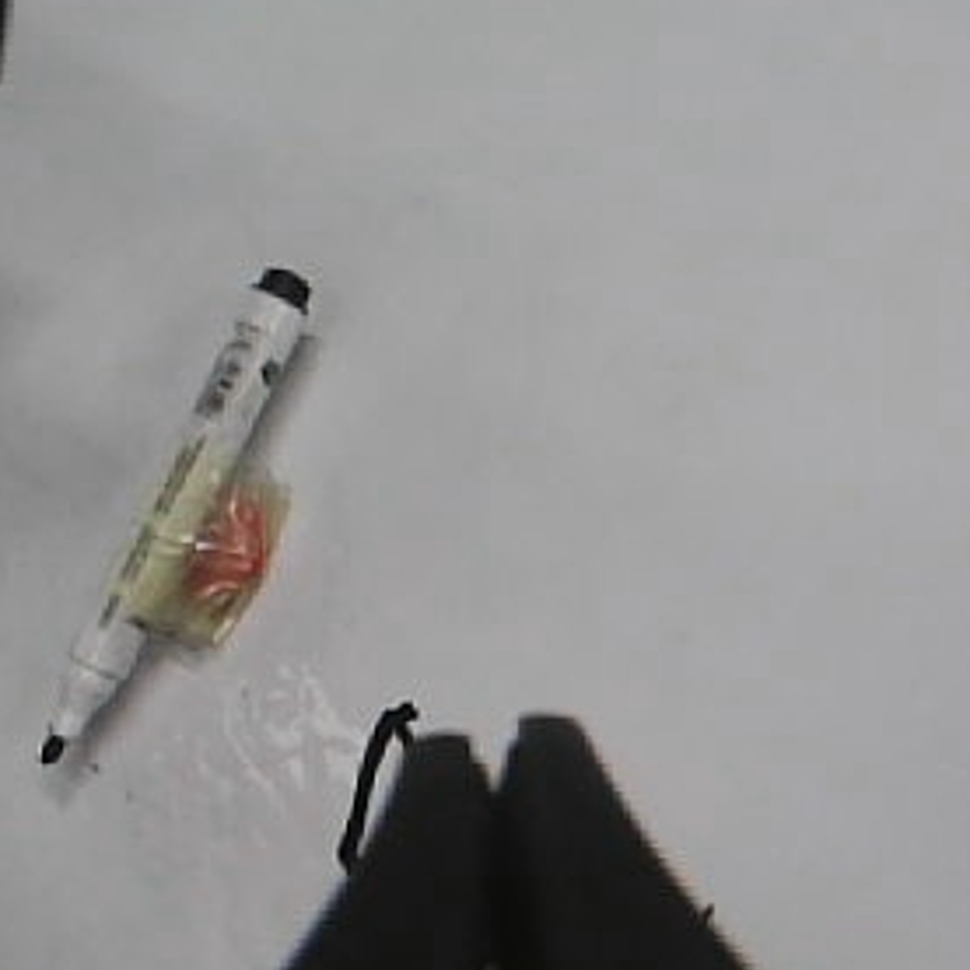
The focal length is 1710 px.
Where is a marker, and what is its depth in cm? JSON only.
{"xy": [152, 569], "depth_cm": 41.7}
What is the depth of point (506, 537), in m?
0.409
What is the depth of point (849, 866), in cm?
35.2
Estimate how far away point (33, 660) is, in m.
0.448
